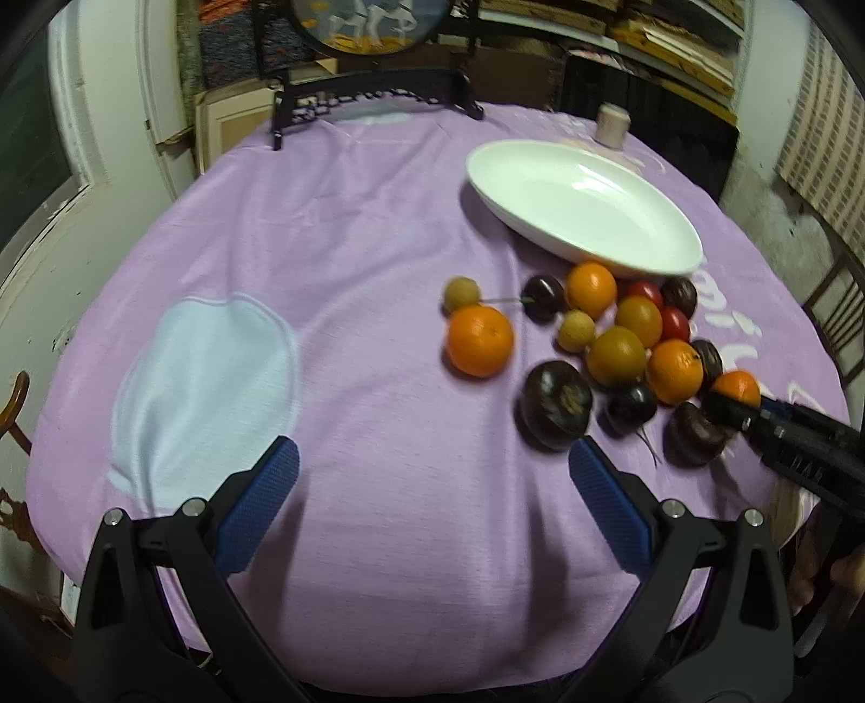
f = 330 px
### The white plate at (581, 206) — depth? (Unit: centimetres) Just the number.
31

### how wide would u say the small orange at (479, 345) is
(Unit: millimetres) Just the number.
35

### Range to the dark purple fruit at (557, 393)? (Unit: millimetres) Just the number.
147

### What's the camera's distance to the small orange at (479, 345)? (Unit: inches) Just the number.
7

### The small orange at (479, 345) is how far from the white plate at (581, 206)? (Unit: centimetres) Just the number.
24

